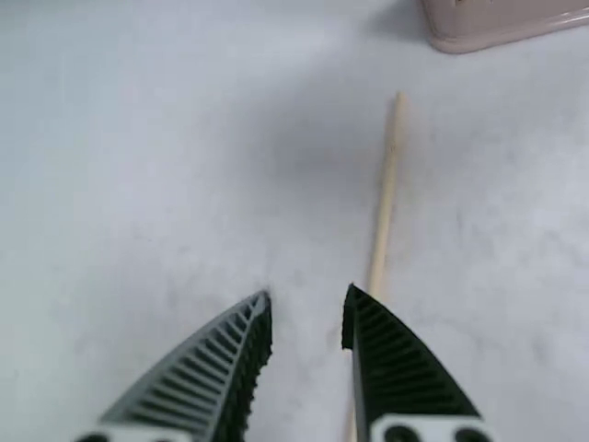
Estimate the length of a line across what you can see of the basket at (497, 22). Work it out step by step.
True span ~ 6.5 cm
Edge pixels: (427, 27), (575, 27)
Apparent span = 575 - 427 = 148 px
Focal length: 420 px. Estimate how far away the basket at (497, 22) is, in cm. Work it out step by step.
Depth = focal length * true span / apparent span = 420 * 6.5 / 148 = 18.4 cm
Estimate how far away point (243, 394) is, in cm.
9.5
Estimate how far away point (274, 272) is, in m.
0.18
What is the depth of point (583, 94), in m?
0.18
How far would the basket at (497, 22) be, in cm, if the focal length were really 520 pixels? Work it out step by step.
Depth = focal length * true span / apparent span = 520 * 6.5 / 148 = 22.8 cm
